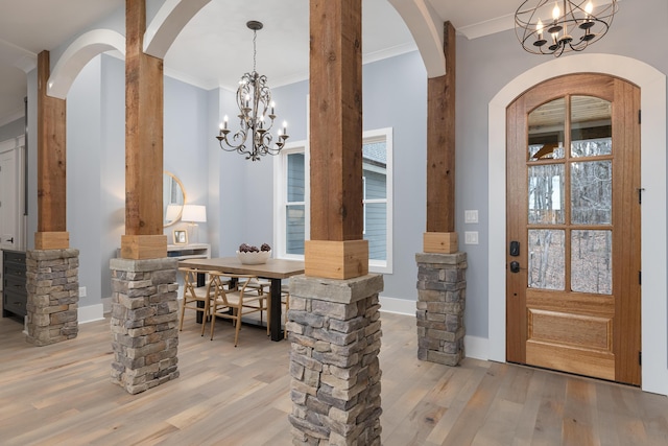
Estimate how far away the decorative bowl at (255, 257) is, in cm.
409.4
